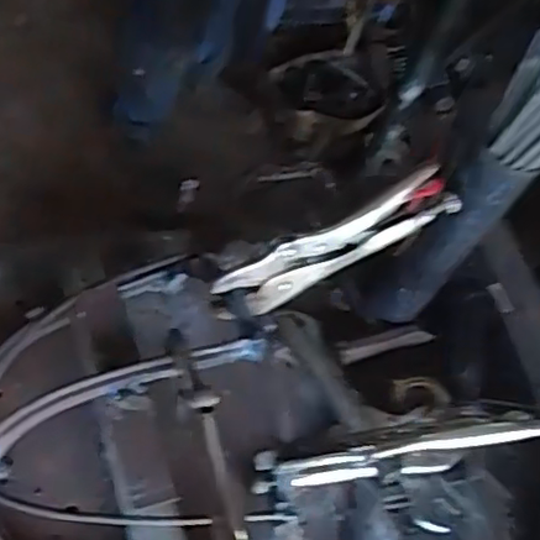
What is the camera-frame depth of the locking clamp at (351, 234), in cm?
50.9
